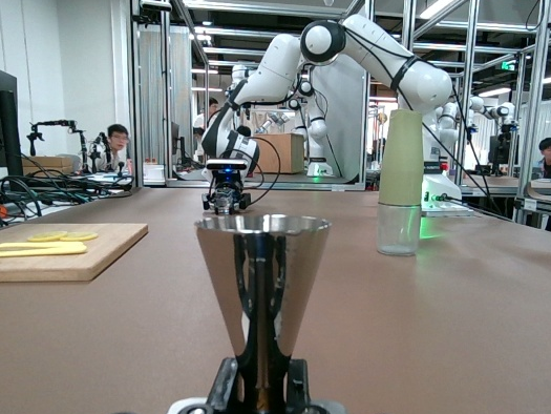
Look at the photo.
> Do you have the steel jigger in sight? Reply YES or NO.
YES
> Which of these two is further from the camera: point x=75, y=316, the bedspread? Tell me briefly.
This photo doesn't show any bedspread.
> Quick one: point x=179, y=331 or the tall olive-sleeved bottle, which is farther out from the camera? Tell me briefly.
Looks like the tall olive-sleeved bottle.
